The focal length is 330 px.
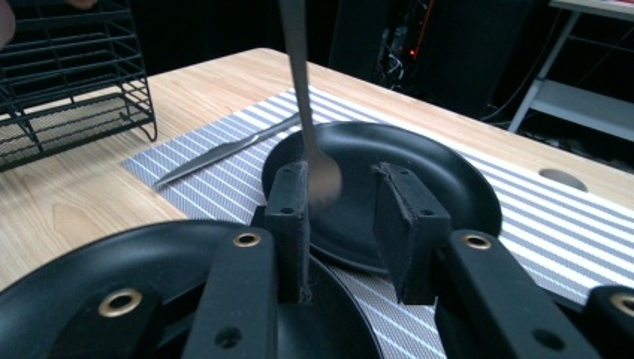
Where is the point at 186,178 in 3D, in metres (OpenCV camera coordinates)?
(-0.125, -0.001, 0.312)

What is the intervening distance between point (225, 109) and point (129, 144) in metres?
0.127

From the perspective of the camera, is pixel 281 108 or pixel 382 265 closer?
pixel 382 265

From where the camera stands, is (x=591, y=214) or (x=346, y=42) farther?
(x=346, y=42)

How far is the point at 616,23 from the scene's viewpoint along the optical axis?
1.364m

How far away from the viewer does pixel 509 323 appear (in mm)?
49

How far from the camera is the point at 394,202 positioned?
0.089m

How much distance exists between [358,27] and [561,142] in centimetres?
127.2

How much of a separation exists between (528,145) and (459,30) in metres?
1.427

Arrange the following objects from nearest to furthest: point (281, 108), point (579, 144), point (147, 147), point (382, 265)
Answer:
1. point (382, 265)
2. point (147, 147)
3. point (281, 108)
4. point (579, 144)

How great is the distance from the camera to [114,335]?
0.162ft

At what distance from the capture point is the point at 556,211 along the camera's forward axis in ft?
1.070

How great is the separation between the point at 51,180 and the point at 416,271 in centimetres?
34.3

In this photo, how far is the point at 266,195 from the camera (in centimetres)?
26.5

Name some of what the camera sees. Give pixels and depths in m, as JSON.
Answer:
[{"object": "table knife", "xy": [226, 150], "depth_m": 0.348}]

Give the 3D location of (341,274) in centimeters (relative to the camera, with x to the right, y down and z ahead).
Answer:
(1.9, 7.1, 24.2)

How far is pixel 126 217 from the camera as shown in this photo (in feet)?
0.878

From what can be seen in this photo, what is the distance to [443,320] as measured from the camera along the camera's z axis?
70mm
